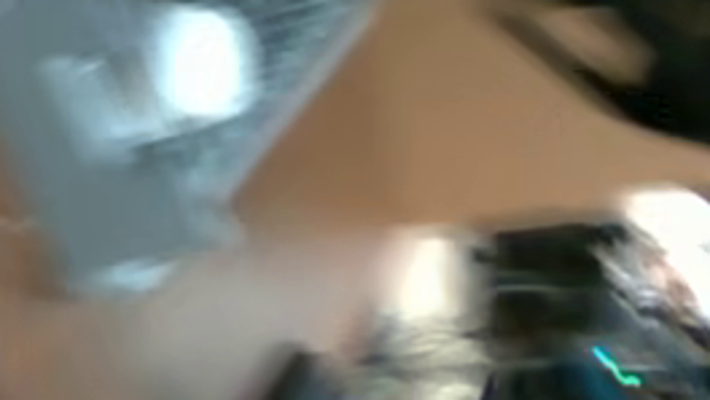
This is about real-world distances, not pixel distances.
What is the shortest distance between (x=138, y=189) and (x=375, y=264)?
0.46 meters

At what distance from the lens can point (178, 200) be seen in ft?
1.35

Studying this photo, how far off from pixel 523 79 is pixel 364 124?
0.17 metres

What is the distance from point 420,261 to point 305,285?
0.970ft

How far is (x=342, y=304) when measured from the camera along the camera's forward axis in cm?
77.5

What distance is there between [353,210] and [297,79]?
0.20 meters

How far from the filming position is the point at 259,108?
1.960 feet

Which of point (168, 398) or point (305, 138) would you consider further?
point (305, 138)

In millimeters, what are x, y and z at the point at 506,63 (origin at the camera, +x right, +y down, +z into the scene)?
(147, -140, 921)

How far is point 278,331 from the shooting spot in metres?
0.66

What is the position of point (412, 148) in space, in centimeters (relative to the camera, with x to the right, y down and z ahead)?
(5.8, -5.8, 98.8)

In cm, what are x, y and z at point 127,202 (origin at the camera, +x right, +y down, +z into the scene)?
(-11.1, 0.2, 41.8)

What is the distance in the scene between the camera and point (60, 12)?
0.38 m

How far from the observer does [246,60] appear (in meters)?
0.46

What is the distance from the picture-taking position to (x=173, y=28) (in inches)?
15.69

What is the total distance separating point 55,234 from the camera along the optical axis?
43.8 cm

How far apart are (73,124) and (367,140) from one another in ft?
1.68

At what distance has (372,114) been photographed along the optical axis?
0.92 m

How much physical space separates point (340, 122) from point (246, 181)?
206mm
